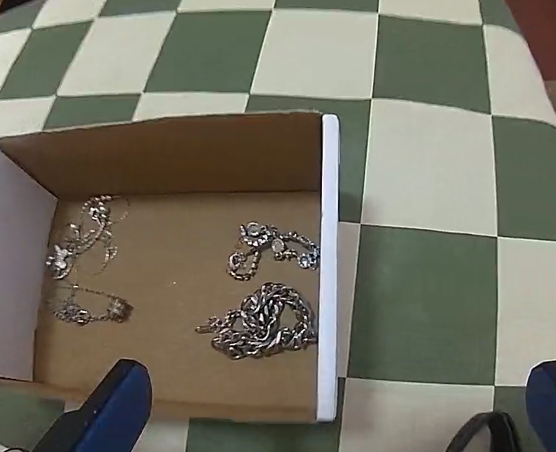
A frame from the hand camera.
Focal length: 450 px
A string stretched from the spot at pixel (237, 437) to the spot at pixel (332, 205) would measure 0.122 m.
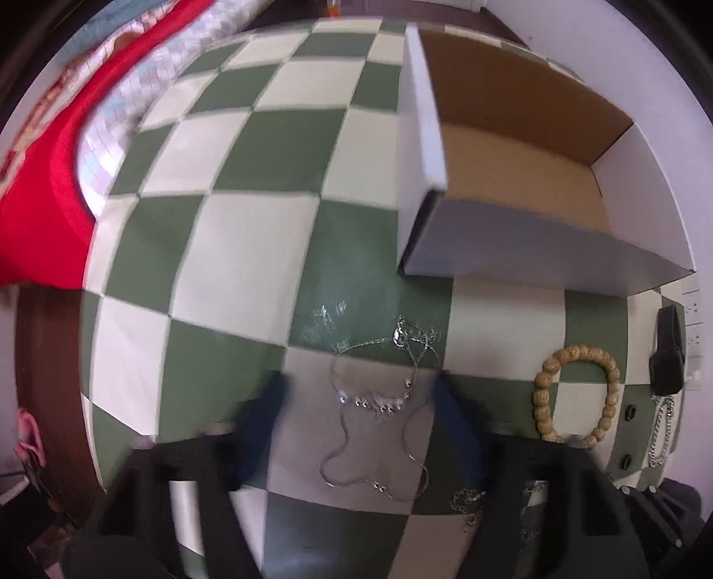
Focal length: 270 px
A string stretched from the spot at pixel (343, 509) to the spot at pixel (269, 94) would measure 0.276 m.
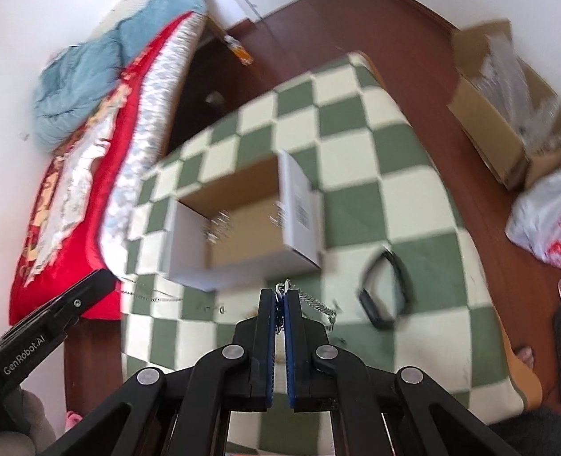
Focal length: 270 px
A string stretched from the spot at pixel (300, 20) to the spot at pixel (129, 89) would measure 1.206 m.
